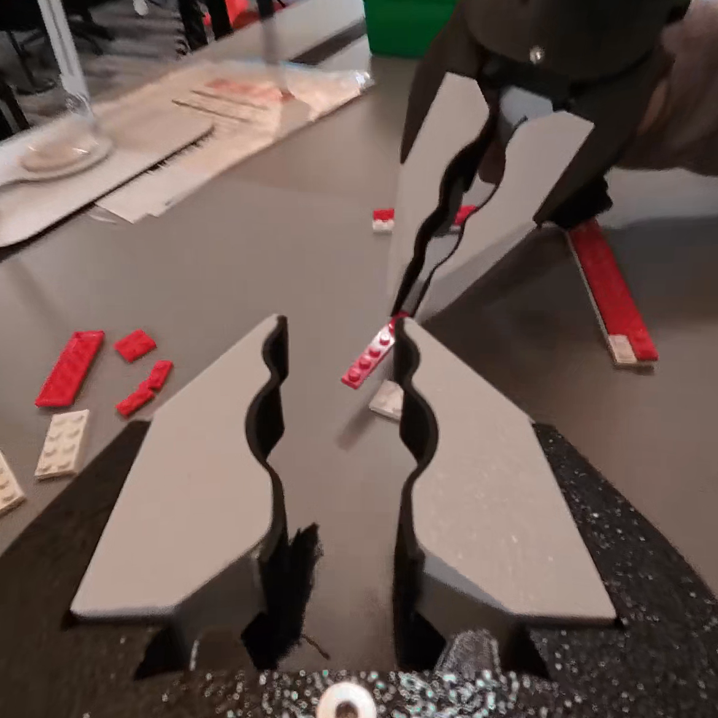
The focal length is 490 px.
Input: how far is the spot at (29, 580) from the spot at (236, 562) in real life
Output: 2.7 centimetres
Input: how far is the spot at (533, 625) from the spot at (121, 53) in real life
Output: 447.5 centimetres
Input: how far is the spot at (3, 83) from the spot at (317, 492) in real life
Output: 169.6 centimetres
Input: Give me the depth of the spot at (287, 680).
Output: 5.1 centimetres
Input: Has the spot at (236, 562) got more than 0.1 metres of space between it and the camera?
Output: no
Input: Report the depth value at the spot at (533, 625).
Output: 6.2 centimetres
